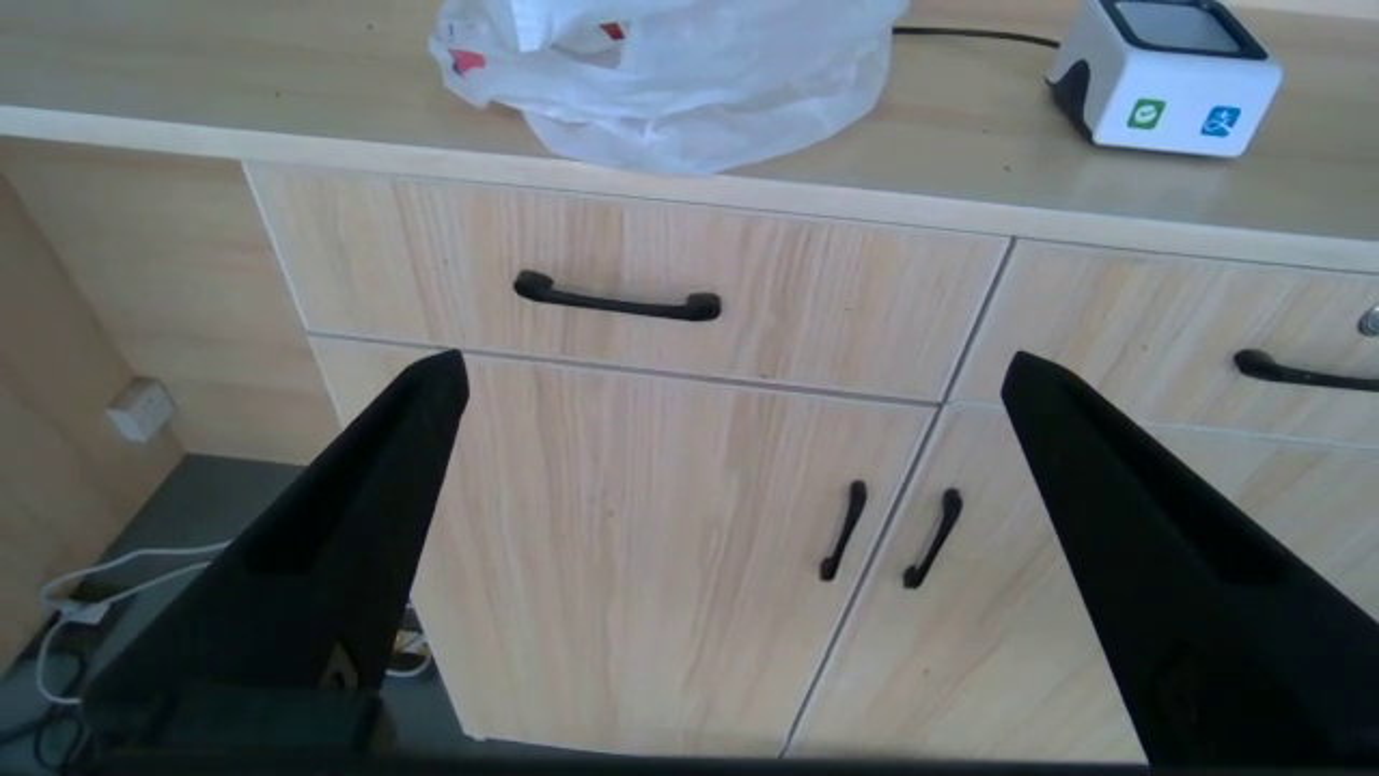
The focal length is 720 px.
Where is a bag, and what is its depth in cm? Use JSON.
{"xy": [669, 76], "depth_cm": 35.6}
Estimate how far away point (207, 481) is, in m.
1.356
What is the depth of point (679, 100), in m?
0.367
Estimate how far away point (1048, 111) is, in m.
0.496
